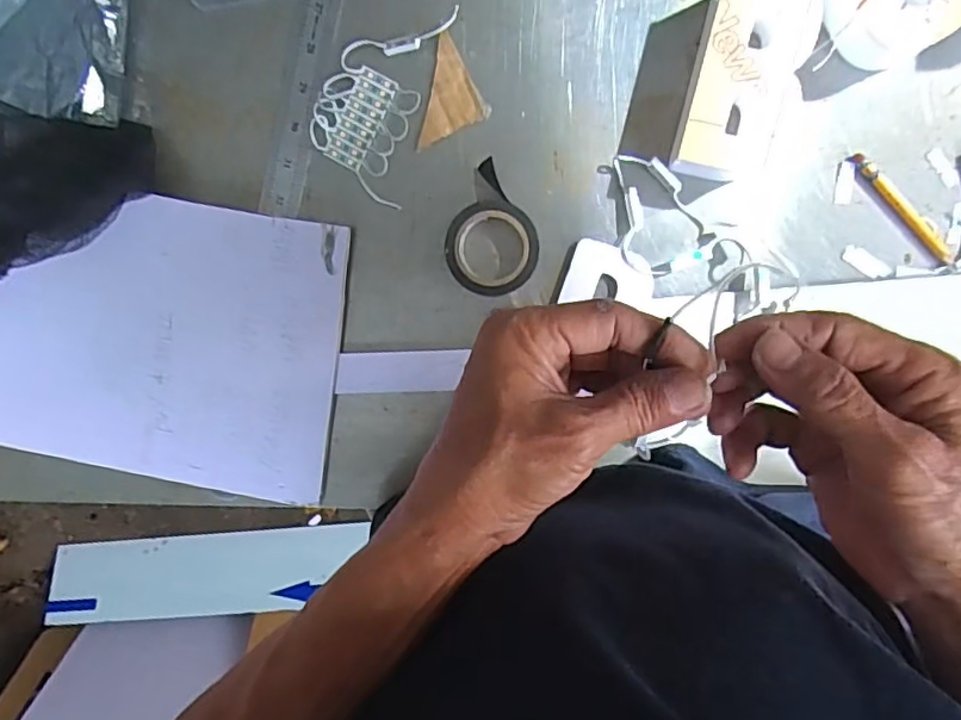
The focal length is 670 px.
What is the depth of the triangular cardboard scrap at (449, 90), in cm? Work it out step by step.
Edges: (448, 30), (448, 137)
Physical size parallel to the image plane ≈ 7.0 cm
Apparent size = 137 − 30 = 107 px
Distance = focal length × physical size ÷ apparent size = 670 × 7.0 ÷ 107 = 43.8 cm
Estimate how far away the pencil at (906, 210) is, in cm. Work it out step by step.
Edges: (853, 155), (952, 264)
Physical size parallel to the image plane ≈ 9.1 cm
Apparent size = √((952 − 853)² + (264 − 155)²) = 147 px
Distance = focal length × physical size ÷ apparent size = 670 × 9.1 ÷ 147 = 41.5 cm
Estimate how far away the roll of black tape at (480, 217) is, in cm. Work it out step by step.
Edges: (491, 156), (491, 297)
Physical size parallel to the image plane ≈ 9.2 cm
Apparent size = 297 − 156 = 141 px
Distance = focal length × physical size ÷ apparent size = 670 × 9.2 ÷ 141 = 43.7 cm
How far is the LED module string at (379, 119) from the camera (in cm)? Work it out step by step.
Edges: (456, 4), (395, 209)
Physical size parallel to the image plane ≈ 14.0 cm
Apparent size = √((456 − 395)² + (209 − 4)²) = 214 px
Distance = focal length × physical size ÷ apparent size = 670 × 14.0 ÷ 214 = 43.8 cm
